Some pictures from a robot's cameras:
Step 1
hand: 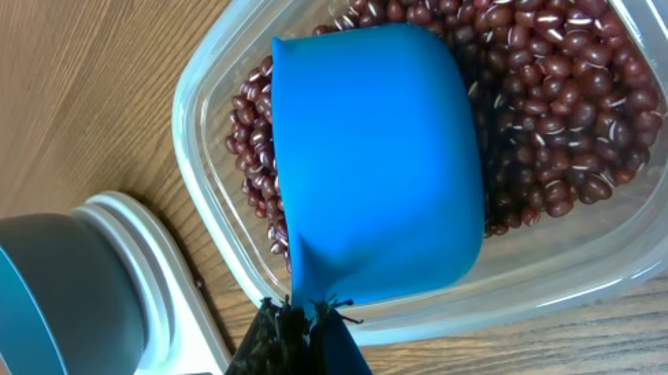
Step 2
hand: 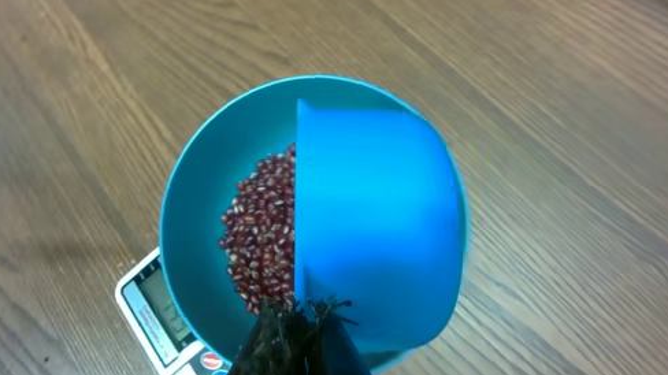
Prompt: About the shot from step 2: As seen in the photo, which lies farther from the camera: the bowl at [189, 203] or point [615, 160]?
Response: point [615, 160]

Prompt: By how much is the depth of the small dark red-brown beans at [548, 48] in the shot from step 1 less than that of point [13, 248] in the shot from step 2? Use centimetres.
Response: 23.4 cm

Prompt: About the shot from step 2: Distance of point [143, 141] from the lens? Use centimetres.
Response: 36.8 cm

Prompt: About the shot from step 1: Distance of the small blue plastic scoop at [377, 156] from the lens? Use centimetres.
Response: 11.2 cm

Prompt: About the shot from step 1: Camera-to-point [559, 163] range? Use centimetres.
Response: 12.6 cm

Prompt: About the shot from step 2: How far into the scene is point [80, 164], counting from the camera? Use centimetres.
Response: 36.8 cm

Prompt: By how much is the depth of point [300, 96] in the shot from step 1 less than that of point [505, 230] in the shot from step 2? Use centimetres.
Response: 21.0 cm

